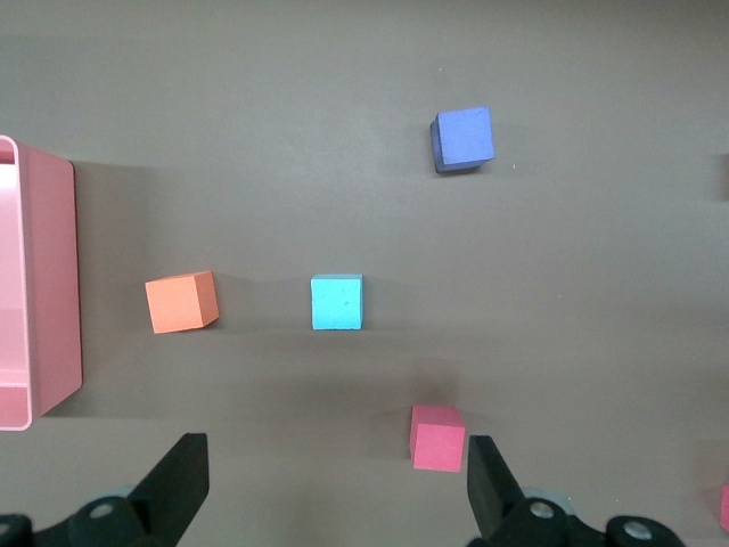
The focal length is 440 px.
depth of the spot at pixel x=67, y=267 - 22 inches
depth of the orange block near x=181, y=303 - 21 inches
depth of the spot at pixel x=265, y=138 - 22 inches
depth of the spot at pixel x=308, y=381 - 23 inches
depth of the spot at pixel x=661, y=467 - 24 inches
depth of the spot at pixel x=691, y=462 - 24 inches
